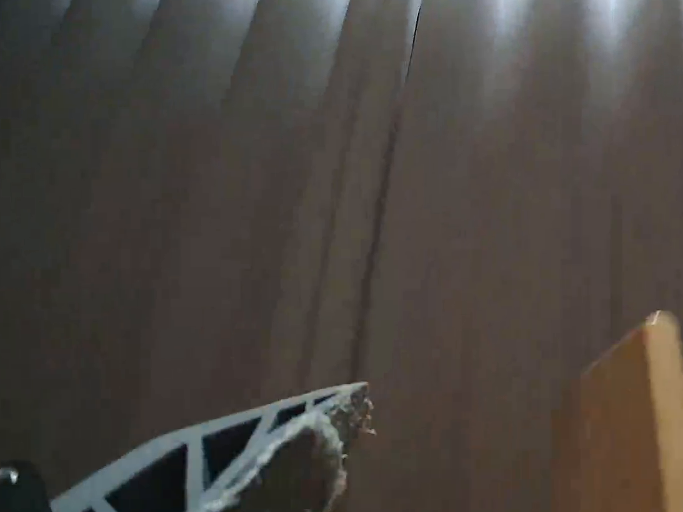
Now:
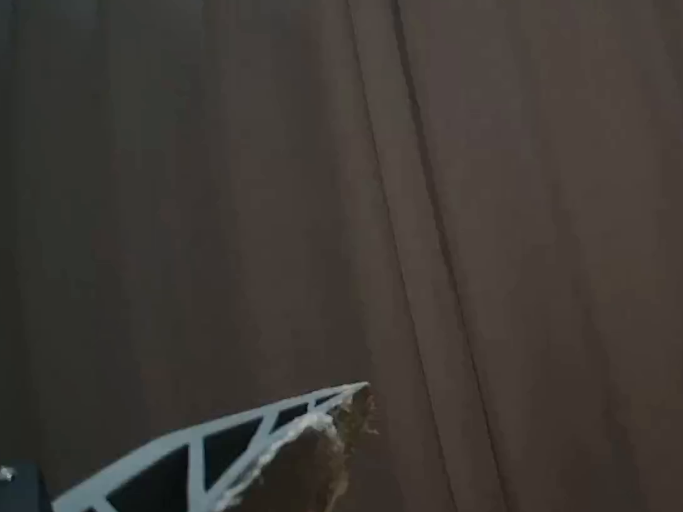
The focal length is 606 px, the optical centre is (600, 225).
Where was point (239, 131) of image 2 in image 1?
[208, 228]
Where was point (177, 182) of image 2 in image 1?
[135, 250]
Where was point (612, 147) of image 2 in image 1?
[530, 352]
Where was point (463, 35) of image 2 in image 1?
[435, 212]
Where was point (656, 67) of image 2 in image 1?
[592, 292]
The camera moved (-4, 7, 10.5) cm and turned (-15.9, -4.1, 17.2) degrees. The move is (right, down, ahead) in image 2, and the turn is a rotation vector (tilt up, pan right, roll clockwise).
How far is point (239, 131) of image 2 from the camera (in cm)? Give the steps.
In image 1: (208, 228)
Lens distortion: too large to triangulate
Estimated depth: about 95.0 cm
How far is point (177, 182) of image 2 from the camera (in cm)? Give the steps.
In image 1: (135, 250)
Lens distortion: too large to triangulate
Estimated depth: about 94.4 cm
